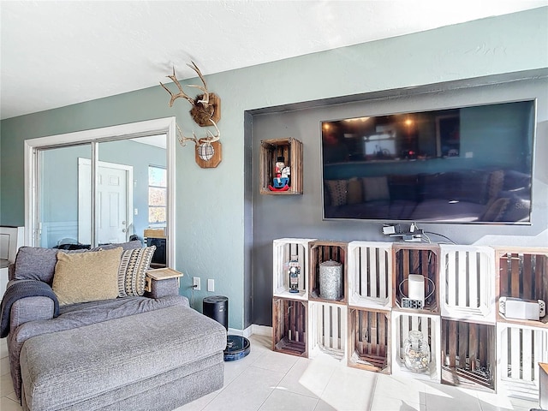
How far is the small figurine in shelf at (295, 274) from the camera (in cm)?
271.9
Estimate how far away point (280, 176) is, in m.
2.803
